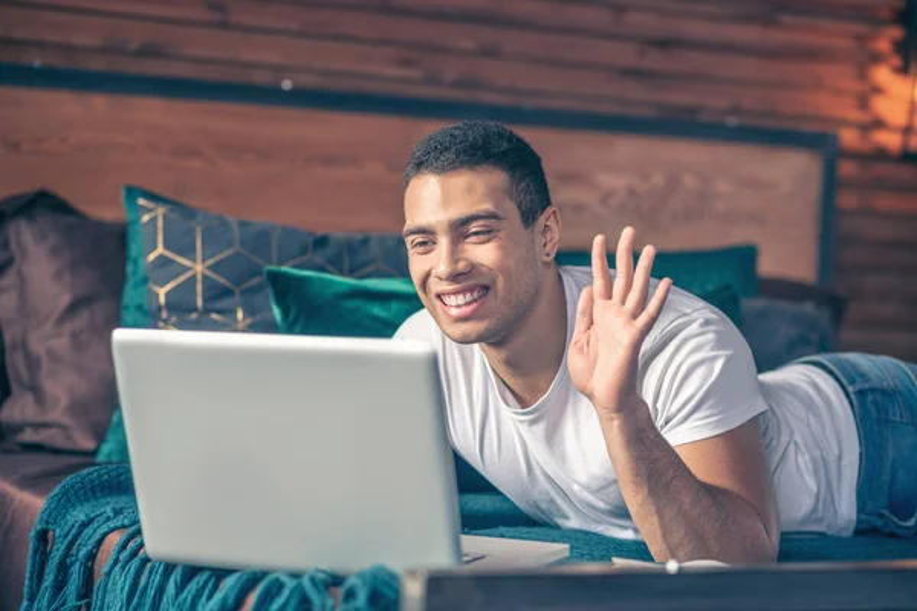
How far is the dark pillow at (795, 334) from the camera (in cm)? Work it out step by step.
Opposite edges: (741, 330), (836, 330)
Real size ≈ 22.0 cm
Size in pixels = 836 − 741 = 95 px
Focal length ≈ 1160 px
Depth = focal length × real size / size in pixels = 1160 × 22.0 / 95 = 268.6 cm
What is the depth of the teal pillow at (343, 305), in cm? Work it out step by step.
Opposite edges: (269, 291), (423, 306)
Real size ≈ 30.3 cm
Size in pixels = √((423 − 269)² + (306 − 291)²) = 155 px
Depth = focal length × real size / size in pixels = 1160 × 30.3 / 155 = 226.8 cm
